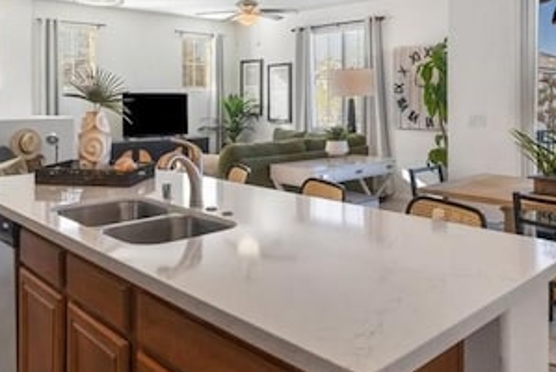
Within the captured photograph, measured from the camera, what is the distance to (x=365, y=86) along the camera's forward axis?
623 cm

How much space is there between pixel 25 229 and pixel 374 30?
20.0 ft

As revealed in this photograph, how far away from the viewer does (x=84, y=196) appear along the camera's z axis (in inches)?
90.2

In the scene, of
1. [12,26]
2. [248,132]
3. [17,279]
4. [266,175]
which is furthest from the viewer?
[248,132]

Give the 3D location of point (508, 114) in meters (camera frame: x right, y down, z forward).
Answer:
(2.00, -0.64, 4.86)

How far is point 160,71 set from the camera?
27.1 feet

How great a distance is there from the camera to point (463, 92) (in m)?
5.13

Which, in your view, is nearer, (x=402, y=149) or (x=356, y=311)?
(x=356, y=311)

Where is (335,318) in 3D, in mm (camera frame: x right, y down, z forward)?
(106, 244, 1075)

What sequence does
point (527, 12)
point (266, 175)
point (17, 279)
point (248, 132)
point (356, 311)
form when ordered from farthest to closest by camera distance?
point (248, 132)
point (266, 175)
point (527, 12)
point (17, 279)
point (356, 311)

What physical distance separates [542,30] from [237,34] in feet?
18.3

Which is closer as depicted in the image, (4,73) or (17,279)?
(17,279)

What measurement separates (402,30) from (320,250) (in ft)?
20.1

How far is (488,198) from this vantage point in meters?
3.22

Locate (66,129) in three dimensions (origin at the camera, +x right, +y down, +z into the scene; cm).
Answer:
(-248, -68, 627)

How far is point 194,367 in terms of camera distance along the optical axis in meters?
1.24

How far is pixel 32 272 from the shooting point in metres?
2.00

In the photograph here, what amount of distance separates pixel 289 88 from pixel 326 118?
901 millimetres

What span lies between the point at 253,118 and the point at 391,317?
8.04m

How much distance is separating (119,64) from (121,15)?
708 mm

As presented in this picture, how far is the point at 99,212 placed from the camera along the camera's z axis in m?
2.18

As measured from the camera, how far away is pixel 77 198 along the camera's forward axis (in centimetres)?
225

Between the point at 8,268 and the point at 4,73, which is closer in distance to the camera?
the point at 8,268
